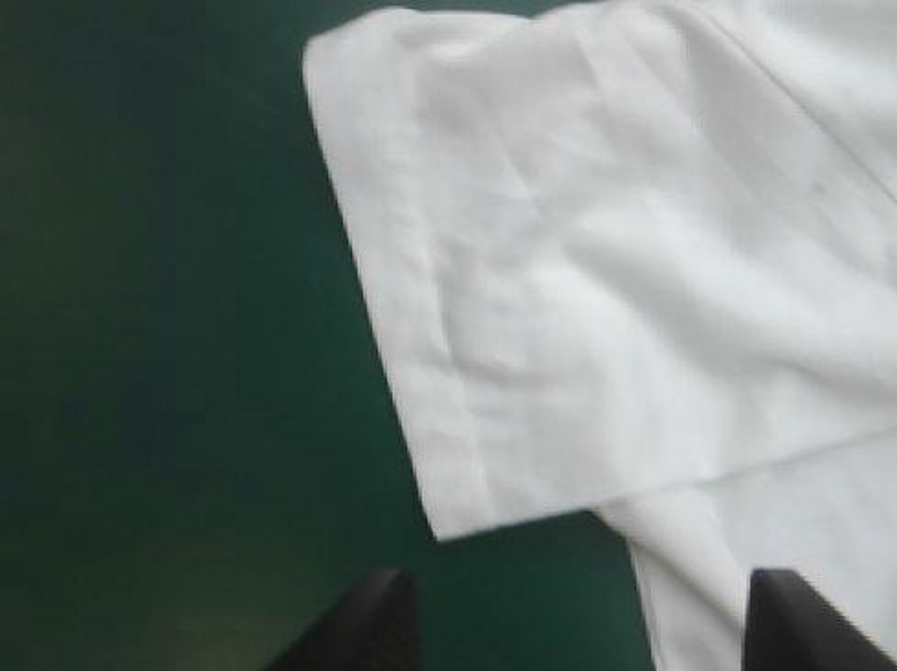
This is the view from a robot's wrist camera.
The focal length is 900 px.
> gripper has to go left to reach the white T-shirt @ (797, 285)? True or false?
false
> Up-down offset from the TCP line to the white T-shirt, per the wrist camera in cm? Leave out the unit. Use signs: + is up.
0.5
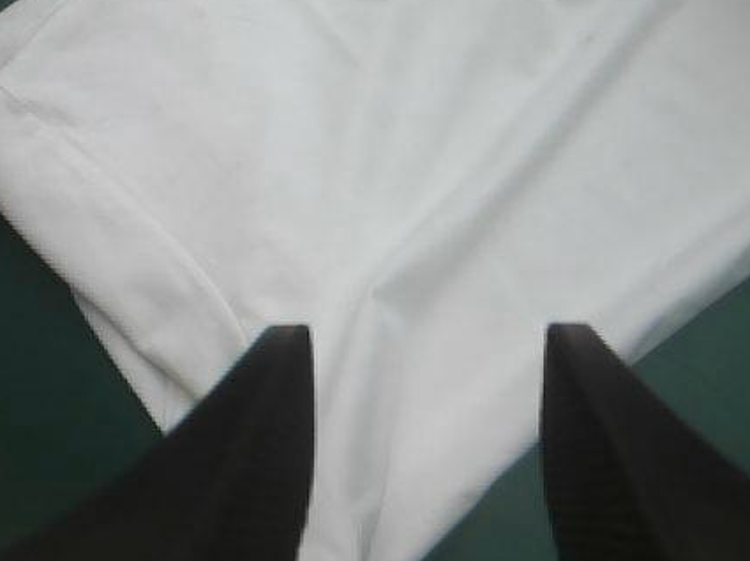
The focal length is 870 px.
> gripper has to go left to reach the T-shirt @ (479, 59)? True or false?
false
